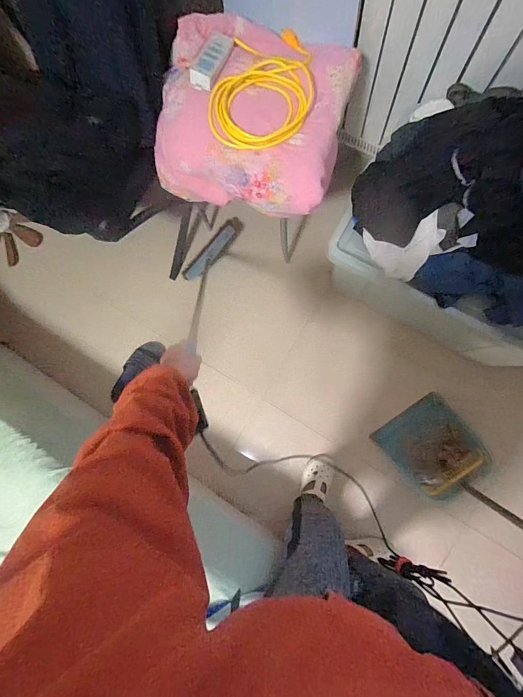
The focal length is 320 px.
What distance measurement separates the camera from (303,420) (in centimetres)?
118.6

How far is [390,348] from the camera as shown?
1146 mm

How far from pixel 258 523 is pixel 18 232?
4.998 feet

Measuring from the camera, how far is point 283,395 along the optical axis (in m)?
1.199

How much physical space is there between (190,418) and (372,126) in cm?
103.3

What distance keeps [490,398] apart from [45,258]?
1.885 metres

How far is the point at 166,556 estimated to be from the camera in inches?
10.01

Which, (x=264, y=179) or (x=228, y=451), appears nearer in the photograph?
(x=264, y=179)

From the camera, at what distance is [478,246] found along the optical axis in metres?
0.683

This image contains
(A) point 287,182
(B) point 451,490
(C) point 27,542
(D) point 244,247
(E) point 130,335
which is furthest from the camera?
(E) point 130,335

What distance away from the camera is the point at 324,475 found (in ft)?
3.570

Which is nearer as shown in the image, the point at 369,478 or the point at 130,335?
the point at 369,478

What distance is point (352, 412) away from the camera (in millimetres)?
1156

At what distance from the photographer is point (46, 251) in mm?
1410

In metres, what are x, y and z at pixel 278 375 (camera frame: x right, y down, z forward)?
(0.066, 0.103, 1.203)

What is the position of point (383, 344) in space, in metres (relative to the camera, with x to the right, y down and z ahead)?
(0.443, -0.014, 1.148)

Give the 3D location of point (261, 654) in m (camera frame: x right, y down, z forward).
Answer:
(0.000, 0.226, 0.234)

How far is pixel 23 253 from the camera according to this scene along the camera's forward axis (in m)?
1.381

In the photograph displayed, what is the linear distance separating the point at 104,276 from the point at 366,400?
4.062ft

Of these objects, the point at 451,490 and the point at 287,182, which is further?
the point at 451,490

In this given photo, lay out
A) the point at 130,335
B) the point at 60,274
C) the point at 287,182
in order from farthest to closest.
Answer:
the point at 130,335
the point at 60,274
the point at 287,182

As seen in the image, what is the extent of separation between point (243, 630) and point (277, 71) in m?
0.987

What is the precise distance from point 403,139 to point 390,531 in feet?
3.793
